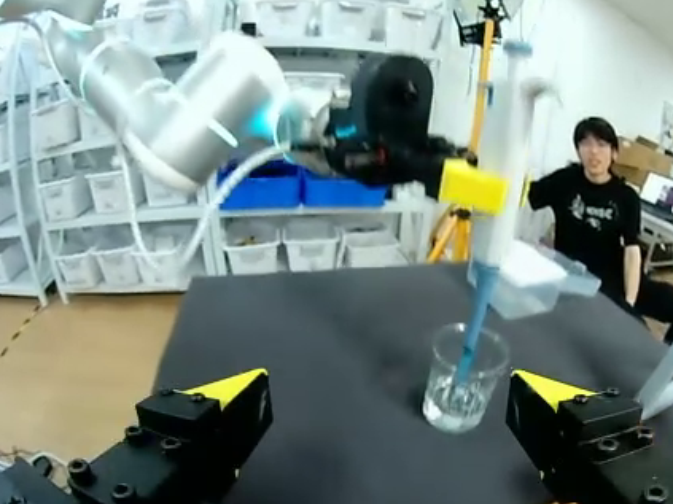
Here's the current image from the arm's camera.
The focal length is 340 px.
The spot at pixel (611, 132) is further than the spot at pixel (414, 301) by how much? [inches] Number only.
17.5
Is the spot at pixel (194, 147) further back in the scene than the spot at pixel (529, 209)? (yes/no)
no
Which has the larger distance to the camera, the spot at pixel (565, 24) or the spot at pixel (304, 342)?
spot at pixel (565, 24)
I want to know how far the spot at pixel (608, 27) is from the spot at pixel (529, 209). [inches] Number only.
83.9
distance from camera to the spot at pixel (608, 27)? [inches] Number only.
72.4
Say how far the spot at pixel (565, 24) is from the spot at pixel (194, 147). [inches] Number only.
122.2
